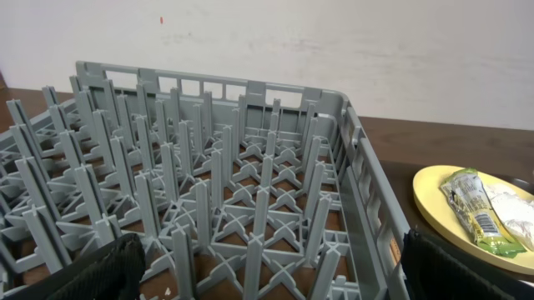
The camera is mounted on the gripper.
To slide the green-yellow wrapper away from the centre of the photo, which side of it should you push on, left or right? left
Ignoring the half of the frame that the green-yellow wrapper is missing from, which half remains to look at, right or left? right
